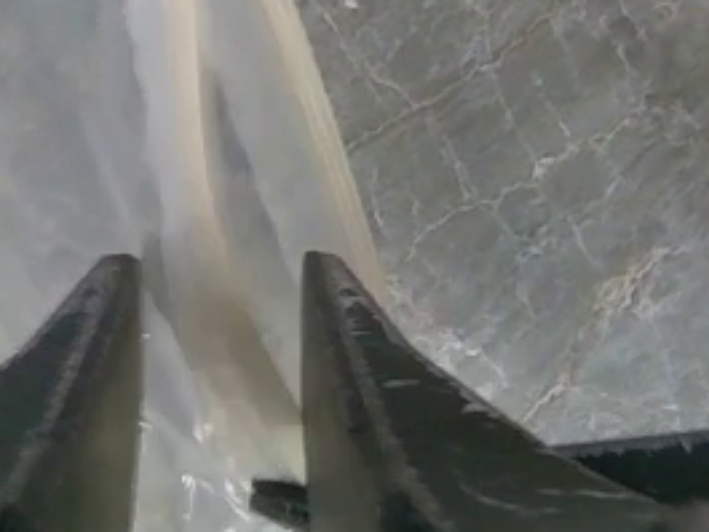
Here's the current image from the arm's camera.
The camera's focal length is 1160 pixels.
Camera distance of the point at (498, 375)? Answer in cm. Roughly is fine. 32cm.
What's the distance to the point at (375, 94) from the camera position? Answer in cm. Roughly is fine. 29cm.
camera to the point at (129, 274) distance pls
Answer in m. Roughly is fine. 0.14m.
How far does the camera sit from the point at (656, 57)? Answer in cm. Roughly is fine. 32cm.
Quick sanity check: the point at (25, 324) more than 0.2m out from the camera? Yep.
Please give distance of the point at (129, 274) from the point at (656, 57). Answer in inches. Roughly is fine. 9in.
